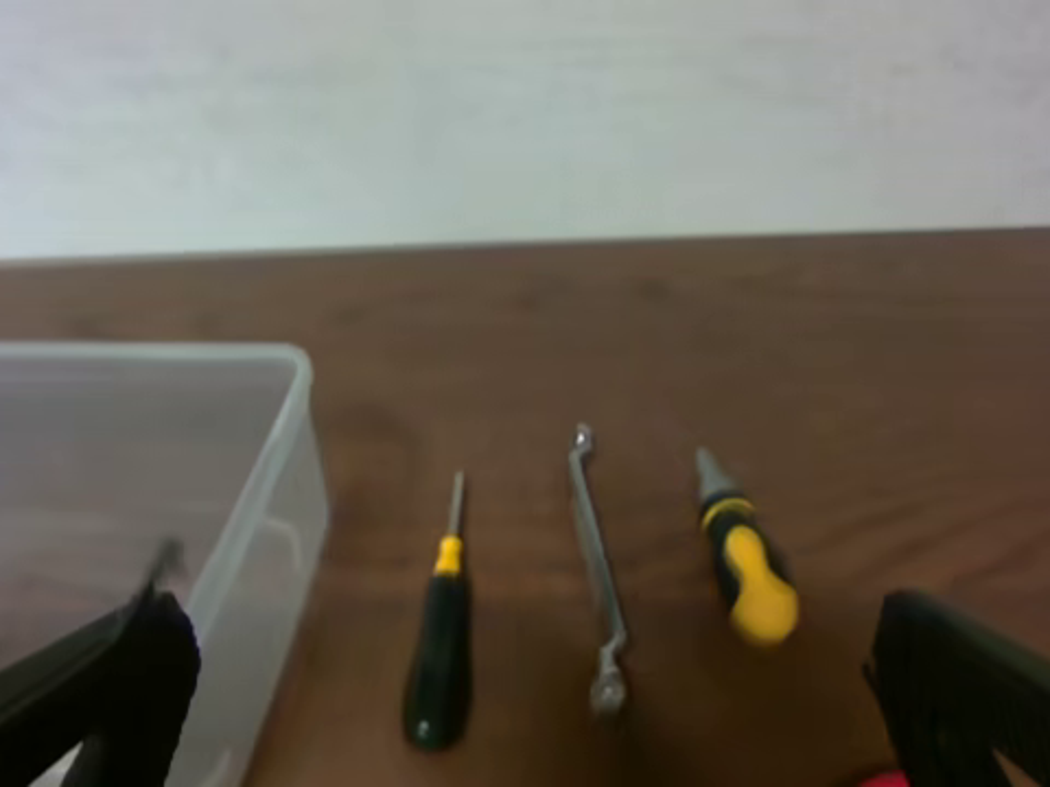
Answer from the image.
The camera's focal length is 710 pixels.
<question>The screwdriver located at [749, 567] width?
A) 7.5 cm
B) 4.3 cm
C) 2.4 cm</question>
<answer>C</answer>
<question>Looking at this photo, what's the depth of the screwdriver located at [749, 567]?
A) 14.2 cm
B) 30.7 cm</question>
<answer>B</answer>
